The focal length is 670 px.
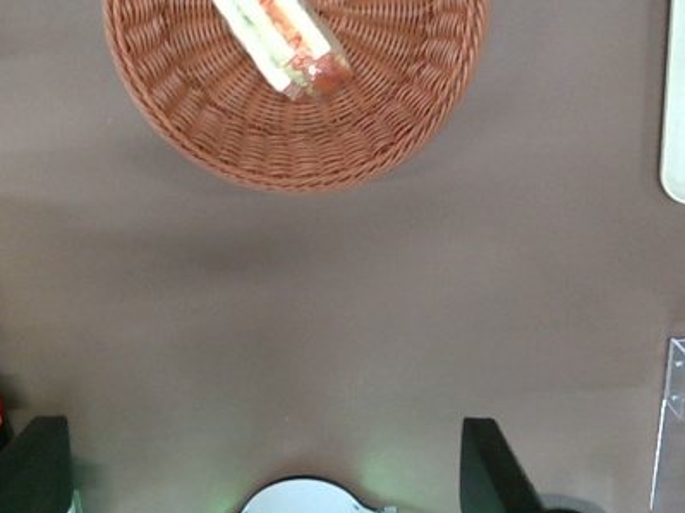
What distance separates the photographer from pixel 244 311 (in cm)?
66.7

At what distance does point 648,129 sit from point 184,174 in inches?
16.64

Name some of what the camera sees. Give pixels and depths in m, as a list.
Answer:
- reddish-brown woven basket [402,52]: 0.556 m
- sandwich [270,14]: 0.455 m

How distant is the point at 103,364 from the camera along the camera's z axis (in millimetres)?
687

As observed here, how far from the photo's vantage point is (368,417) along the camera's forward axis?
72.6 centimetres

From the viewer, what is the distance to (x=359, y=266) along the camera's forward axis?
25.61 inches

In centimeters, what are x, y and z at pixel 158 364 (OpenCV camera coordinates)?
(-19.0, 11.1, 68.9)

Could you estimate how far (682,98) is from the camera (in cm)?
58.9

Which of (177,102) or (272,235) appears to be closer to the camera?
(177,102)

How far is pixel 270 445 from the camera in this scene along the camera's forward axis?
73.7cm

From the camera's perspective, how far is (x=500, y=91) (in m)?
0.583

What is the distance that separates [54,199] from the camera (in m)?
0.611

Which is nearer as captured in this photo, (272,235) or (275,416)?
(272,235)

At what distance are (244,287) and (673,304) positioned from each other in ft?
1.407

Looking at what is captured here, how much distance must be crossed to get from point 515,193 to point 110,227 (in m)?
0.383

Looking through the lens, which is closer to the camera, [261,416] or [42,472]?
[42,472]

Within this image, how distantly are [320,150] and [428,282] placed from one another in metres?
0.178

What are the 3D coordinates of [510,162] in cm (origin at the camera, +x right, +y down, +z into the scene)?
(15.4, -8.7, 61.1)
